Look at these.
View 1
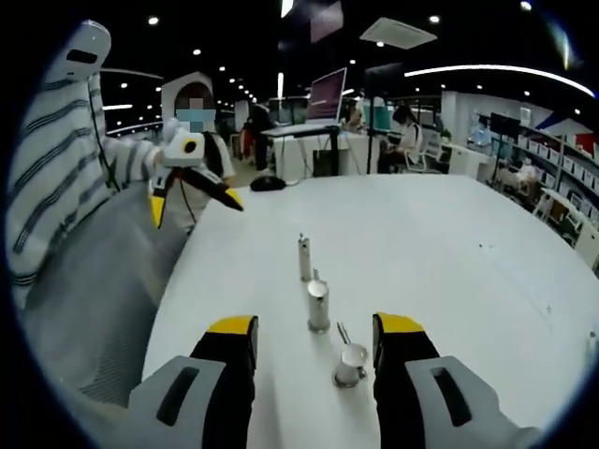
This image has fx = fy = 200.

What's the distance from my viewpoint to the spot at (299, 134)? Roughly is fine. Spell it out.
twenty-six inches
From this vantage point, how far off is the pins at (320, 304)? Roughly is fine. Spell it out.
seven inches
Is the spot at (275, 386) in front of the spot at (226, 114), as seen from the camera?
yes
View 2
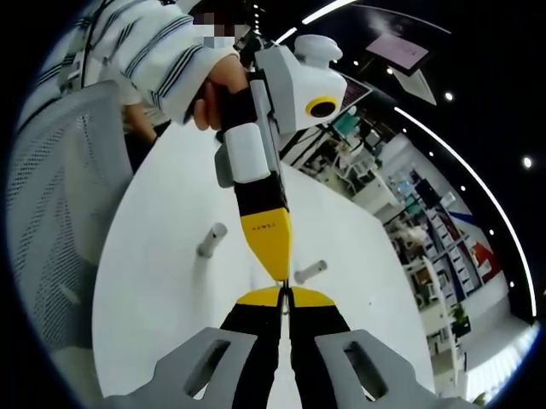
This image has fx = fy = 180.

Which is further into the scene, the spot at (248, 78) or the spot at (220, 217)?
the spot at (220, 217)
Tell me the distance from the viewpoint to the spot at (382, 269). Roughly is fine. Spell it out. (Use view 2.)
twenty-four inches
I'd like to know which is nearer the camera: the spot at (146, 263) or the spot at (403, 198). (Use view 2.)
the spot at (146, 263)
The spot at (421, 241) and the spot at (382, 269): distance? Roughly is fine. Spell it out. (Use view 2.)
one hundred fifty-nine inches
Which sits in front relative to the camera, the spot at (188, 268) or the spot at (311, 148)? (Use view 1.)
the spot at (188, 268)
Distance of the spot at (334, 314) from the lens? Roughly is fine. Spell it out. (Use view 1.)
nine inches
